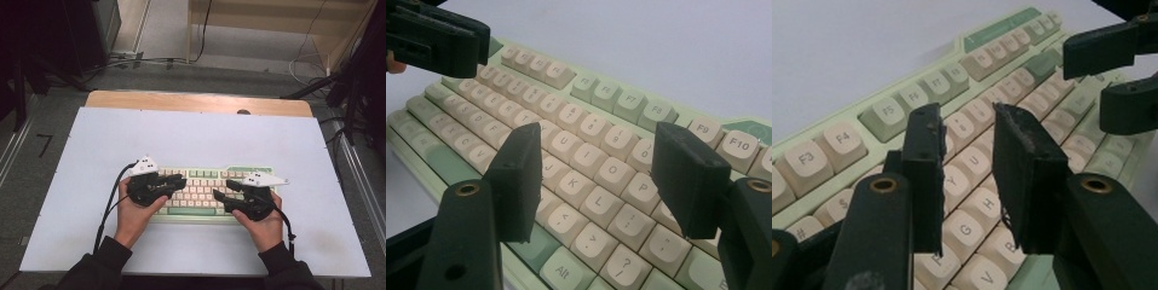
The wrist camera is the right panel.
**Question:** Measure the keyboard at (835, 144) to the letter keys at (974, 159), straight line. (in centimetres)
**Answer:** 6.8cm.

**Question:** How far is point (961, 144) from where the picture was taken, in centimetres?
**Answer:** 17.8cm.

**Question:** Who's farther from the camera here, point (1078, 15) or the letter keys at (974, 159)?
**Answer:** Point (1078, 15).

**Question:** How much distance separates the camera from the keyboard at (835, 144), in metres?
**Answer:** 0.141m.

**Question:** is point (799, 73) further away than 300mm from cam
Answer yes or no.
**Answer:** No.

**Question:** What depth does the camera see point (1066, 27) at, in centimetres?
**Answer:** 39.7cm.

